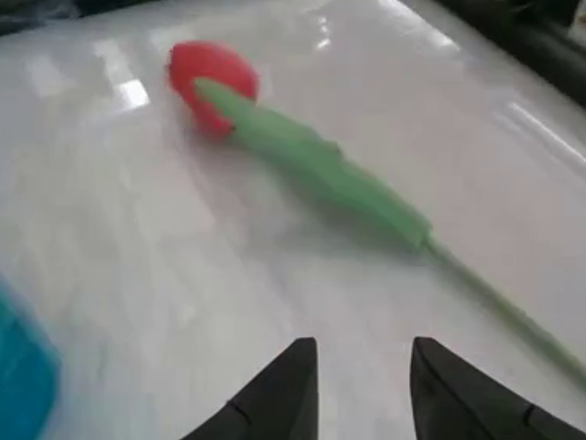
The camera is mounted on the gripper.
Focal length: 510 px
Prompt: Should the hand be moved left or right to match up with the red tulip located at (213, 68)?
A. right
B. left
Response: B.

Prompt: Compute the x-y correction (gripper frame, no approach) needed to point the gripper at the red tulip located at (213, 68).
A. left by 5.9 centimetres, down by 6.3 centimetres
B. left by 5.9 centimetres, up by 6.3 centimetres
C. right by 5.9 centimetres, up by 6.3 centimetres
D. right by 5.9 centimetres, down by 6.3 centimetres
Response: B.

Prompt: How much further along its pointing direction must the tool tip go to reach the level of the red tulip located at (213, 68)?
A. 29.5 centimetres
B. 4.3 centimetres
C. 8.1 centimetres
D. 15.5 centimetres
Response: D.

